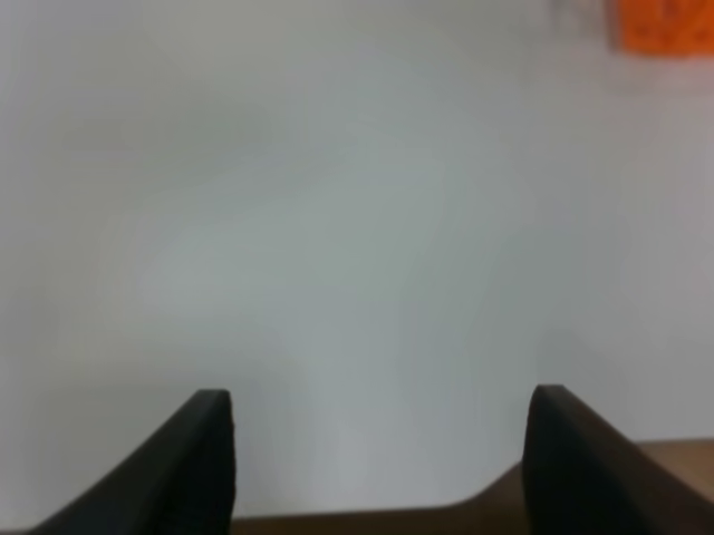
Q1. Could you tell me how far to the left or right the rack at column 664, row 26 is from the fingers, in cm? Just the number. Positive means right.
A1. 17.2

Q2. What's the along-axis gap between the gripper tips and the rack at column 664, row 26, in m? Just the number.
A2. 0.315

